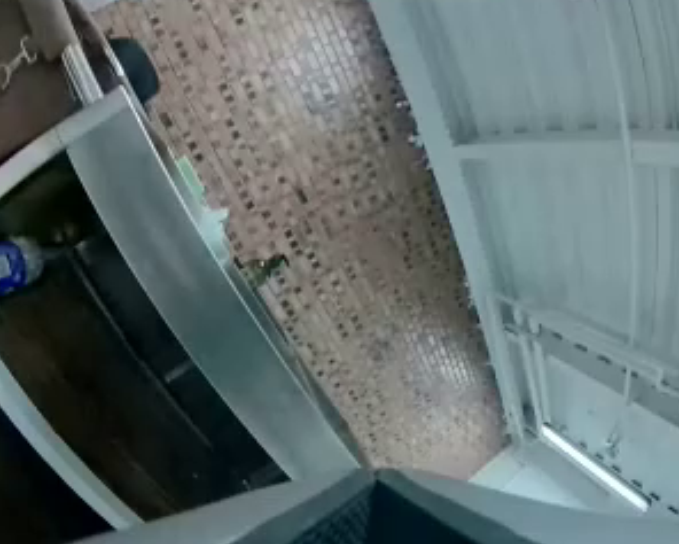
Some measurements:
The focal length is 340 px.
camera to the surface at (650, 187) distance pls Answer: 1.88 metres
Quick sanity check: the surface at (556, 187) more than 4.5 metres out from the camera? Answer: nope
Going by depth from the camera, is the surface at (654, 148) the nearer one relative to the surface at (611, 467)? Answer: yep
